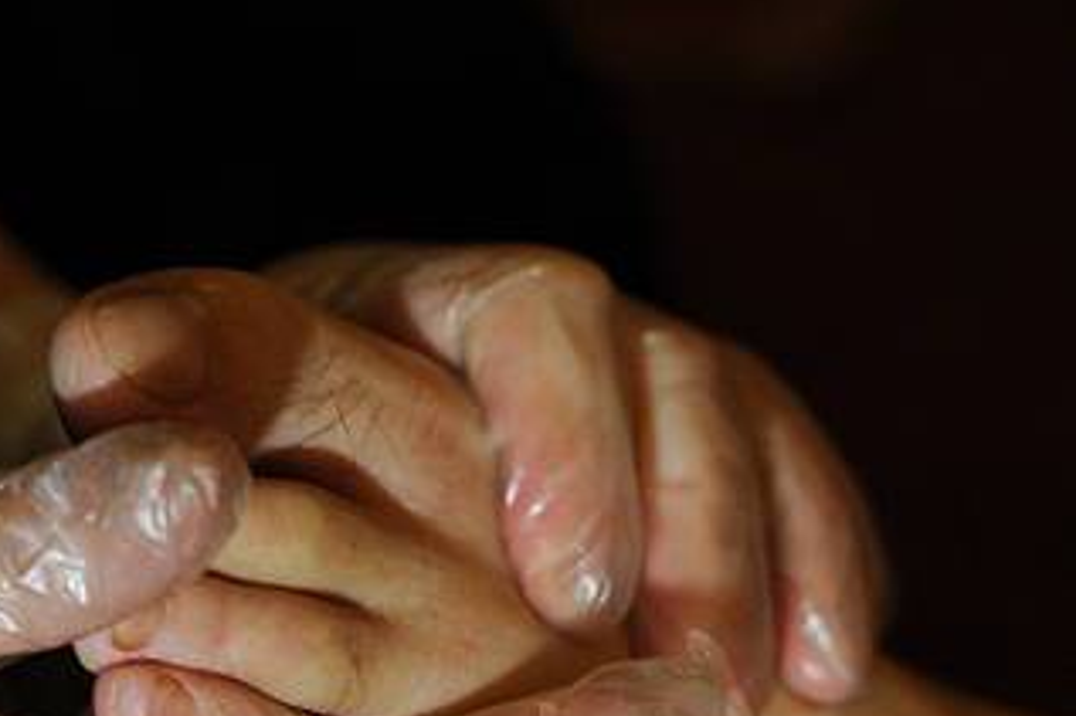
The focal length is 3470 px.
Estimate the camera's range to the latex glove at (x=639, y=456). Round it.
Its depth is about 52 centimeters.
